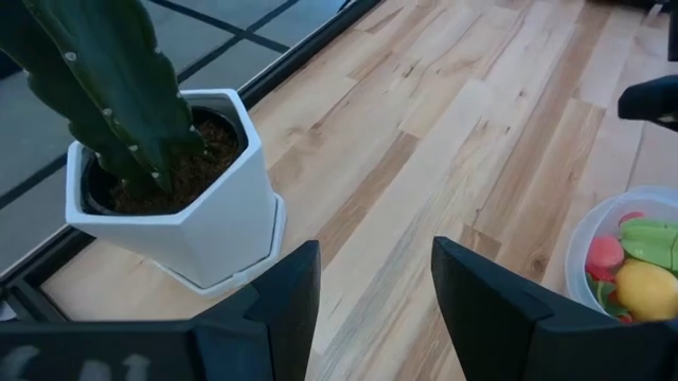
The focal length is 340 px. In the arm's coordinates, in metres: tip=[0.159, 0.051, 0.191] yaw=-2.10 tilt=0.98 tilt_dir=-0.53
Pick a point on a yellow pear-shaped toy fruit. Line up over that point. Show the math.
Yellow pear-shaped toy fruit: pixel (646, 284)
Spot straight below the gripper: (356, 368)
Error right in the picture: about 0.239 m
Error up in the picture: about 0.055 m
Picture right, in the arm's axes = (cos(yaw), sin(yaw)) = (cos(-2.10), sin(-2.10)) = (-0.505, -0.863)
Picture up, in the arm's axes = (-sin(yaw), cos(yaw)) = (0.863, -0.505)
Move = error right * picture right + error up * picture up = 0.239 * (-0.505, -0.863) + 0.055 * (0.863, -0.505) = (-0.073, -0.234) m
Goal = tip + move = (0.159, 0.051) + (-0.073, -0.234) = (0.086, -0.183) m
Distance to move = sqrt((-0.073)^2 + (-0.234)^2) = 0.245 m
Lined up already (within 0.02 m)? 0.245 >= 0.02, so no
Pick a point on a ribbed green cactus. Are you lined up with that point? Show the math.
Ribbed green cactus: pixel (100, 31)
Spot straight below the gripper: (356, 368)
Error right in the picture: about -0.125 m
Error up in the picture: about 0.107 m
Picture right, in the arm's axes = (cos(yaw), sin(yaw)) = (cos(-2.10), sin(-2.10)) = (-0.505, -0.863)
Picture up, in the arm's axes = (-sin(yaw), cos(yaw)) = (0.863, -0.505)
Move = error right * picture right + error up * picture up = -0.125 * (-0.505, -0.863) + 0.107 * (0.863, -0.505) = (0.155, 0.054) m
Goal = tip + move = (0.159, 0.051) + (0.155, 0.054) = (0.314, 0.105) m
Distance to move = sqrt(0.155^2 + 0.054^2) = 0.164 m
Lined up (within 0.02 m)? 0.164 >= 0.02, so no
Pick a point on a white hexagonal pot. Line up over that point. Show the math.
White hexagonal pot: pixel (213, 243)
Spot straight below the gripper: (356, 368)
Error right in the picture: about -0.104 m
Error up in the picture: about 0.068 m
Picture right, in the arm's axes = (cos(yaw), sin(yaw)) = (cos(-2.10), sin(-2.10)) = (-0.505, -0.863)
Picture up, in the arm's axes = (-sin(yaw), cos(yaw)) = (0.863, -0.505)
Move = error right * picture right + error up * picture up = -0.104 * (-0.505, -0.863) + 0.068 * (0.863, -0.505) = (0.111, 0.055) m
Goal = tip + move = (0.159, 0.051) + (0.111, 0.055) = (0.270, 0.106) m
Distance to move = sqrt(0.111^2 + 0.055^2) = 0.124 m
Lined up already (within 0.02 m)? 0.124 >= 0.02, so no
